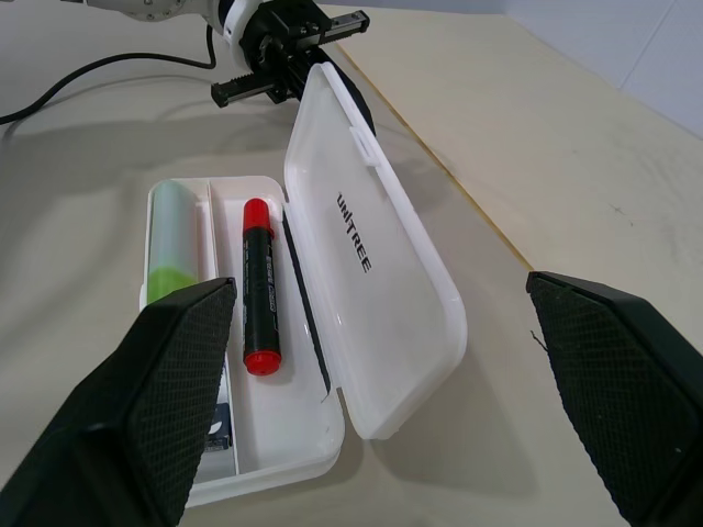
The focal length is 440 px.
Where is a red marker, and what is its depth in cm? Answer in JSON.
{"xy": [261, 350], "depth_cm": 19.8}
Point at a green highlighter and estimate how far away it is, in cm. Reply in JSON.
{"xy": [174, 236], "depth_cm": 22.9}
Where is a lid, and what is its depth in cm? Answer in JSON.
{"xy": [389, 313], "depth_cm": 16.7}
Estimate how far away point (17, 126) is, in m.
0.320
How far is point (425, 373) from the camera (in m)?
0.139
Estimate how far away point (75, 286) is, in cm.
22.9
